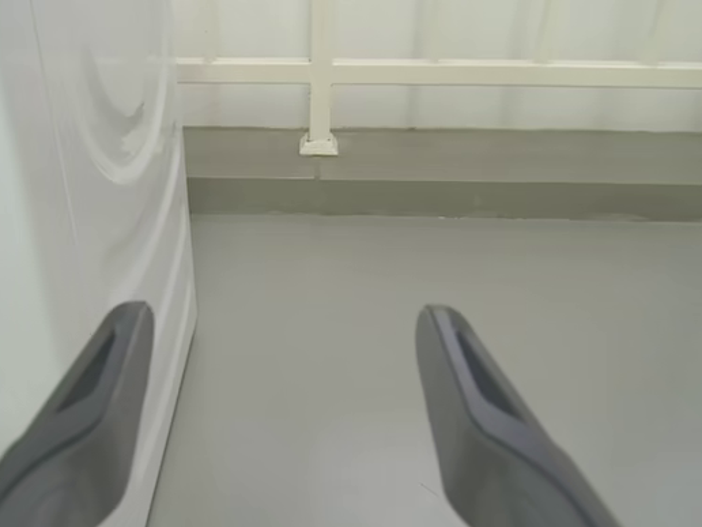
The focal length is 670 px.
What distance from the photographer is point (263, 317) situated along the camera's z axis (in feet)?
3.075

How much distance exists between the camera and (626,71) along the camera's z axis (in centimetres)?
124.5

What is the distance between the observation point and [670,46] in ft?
4.182

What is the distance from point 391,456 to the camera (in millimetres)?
732

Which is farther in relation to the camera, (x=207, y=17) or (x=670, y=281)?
(x=207, y=17)

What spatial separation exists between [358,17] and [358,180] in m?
0.313

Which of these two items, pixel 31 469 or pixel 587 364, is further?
pixel 587 364

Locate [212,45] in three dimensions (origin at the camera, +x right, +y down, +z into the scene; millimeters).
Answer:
(-265, -412, 1242)

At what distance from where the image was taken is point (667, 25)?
1.204 metres

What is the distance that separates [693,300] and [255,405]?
66.0 cm

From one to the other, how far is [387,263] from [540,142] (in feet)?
1.602

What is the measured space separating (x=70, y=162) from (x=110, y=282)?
4.80 inches

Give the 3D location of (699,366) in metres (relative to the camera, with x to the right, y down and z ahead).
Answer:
(0.434, 0.131, 0.900)

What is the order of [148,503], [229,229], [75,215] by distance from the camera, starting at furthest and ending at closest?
1. [229,229]
2. [148,503]
3. [75,215]

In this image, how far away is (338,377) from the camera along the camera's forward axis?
83.8 centimetres

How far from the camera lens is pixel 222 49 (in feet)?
4.129

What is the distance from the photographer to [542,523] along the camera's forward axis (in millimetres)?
73

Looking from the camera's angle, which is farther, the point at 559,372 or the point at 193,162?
the point at 193,162

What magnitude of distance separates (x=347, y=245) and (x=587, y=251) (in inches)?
15.31

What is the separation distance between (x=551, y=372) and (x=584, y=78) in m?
0.623

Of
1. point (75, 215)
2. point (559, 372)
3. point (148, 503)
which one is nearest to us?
point (75, 215)

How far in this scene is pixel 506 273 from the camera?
3.526 ft

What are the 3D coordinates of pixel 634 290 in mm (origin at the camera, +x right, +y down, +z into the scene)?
(413, 41, 1049)
